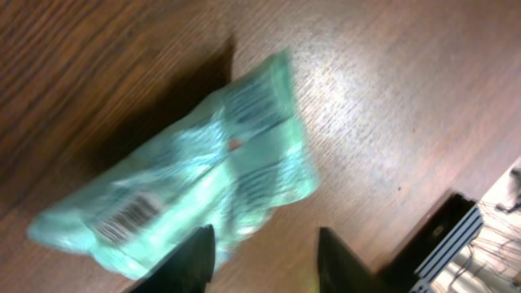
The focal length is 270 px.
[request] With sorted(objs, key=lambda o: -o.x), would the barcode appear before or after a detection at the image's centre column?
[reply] After
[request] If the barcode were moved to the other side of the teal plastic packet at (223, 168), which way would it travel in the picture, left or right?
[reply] Right
